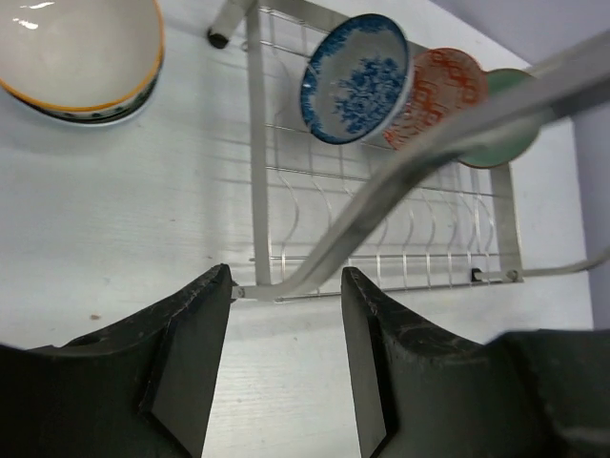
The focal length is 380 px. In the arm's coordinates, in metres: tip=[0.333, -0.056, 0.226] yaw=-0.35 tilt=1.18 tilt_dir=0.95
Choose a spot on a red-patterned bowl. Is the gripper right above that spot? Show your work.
Red-patterned bowl: at (448, 81)
Going straight down, the gripper lands at: (163, 294)
Error right in the image ≈ 0.272 m
Error up in the image ≈ 0.243 m
Image right, in the arm's axes = (cos(yaw), sin(yaw)) = (cos(-0.35), sin(-0.35)) = (0.939, -0.343)
Image up, in the arm's axes = (-sin(yaw), cos(yaw)) = (0.343, 0.939)
Move = error right × image right + error up × image up = 0.272 × (0.939, -0.343) + 0.243 × (0.343, 0.939) = (0.339, 0.135) m
New position = tip + move = (0.333, -0.056) + (0.339, 0.135) = (0.672, 0.079) m
Length of the move = √(0.339² + 0.135²) = 0.365 m
Lined up (within 0.02 m)? 0.365 ≥ 0.02, so no
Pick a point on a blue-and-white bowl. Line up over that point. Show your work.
Blue-and-white bowl: at (356, 81)
Going straight down, the gripper lands at: (163, 294)
Error right in the image ≈ 0.160 m
Error up in the image ≈ 0.220 m
Image right, in the arm's axes = (cos(yaw), sin(yaw)) = (cos(-0.35), sin(-0.35)) = (0.939, -0.343)
Image up, in the arm's axes = (-sin(yaw), cos(yaw)) = (0.343, 0.939)
Move = error right × image right + error up × image up = 0.160 × (0.939, -0.343) + 0.220 × (0.343, 0.939) = (0.226, 0.152) m
New position = tip + move = (0.333, -0.056) + (0.226, 0.152) = (0.559, 0.096) m
Length of the move = √(0.226² + 0.152²) = 0.272 m
Already lined up (within 0.02 m)? 0.272 ≥ 0.02, so no
